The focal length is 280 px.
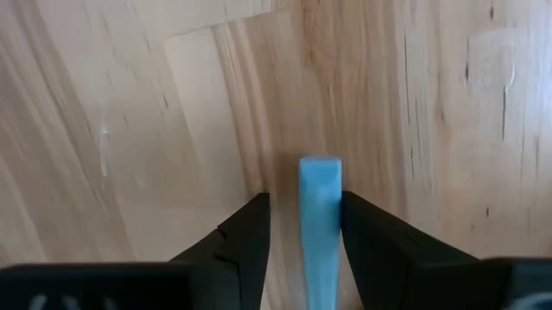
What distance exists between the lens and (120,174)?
0.094 m

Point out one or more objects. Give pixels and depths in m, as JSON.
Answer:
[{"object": "light-blue spoon handle", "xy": [321, 186], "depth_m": 0.088}]

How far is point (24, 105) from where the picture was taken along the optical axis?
87mm

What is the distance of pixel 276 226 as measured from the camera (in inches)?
3.99

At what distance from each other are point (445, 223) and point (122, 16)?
0.127 m

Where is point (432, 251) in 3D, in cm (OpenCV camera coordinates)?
(3.3, 2.1, 6.1)

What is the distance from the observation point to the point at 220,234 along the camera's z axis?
0.069m

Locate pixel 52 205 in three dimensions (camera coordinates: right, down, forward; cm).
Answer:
(-8.0, 1.7, 9.7)

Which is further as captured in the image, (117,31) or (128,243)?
(128,243)

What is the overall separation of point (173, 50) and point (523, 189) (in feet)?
0.417

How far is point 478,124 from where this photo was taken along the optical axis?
92 mm

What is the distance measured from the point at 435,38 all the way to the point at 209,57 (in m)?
0.068

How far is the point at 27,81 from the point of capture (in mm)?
85

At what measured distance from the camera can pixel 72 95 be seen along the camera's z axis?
0.086 metres

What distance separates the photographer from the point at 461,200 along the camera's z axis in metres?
0.100

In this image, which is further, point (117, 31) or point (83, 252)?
point (83, 252)

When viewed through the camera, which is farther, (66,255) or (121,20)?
(66,255)

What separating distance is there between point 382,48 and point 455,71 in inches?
0.98
